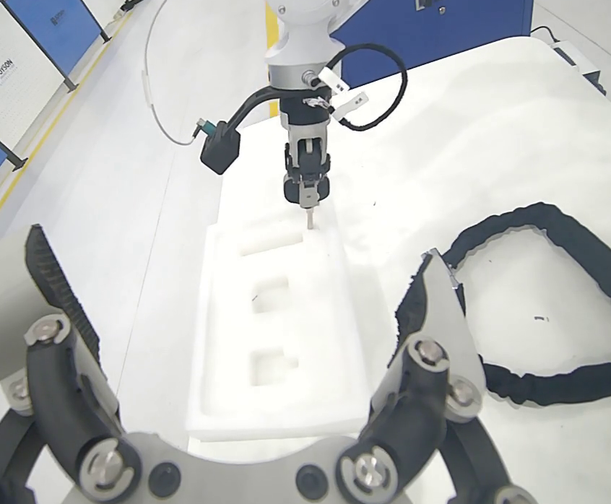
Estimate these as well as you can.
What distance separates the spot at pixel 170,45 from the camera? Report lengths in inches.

126.0

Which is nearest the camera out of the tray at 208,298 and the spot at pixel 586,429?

spot at pixel 586,429

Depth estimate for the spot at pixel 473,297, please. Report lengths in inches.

16.2

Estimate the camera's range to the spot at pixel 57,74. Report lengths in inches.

130.1

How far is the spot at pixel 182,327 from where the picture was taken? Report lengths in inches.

50.5

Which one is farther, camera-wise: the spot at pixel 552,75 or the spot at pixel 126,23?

spot at pixel 126,23

